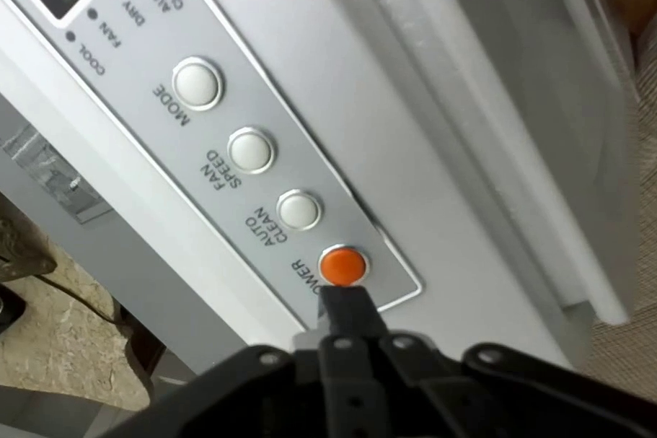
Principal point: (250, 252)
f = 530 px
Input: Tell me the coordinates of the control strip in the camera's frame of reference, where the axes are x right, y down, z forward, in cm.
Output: 1.4, -2.9, 16.2
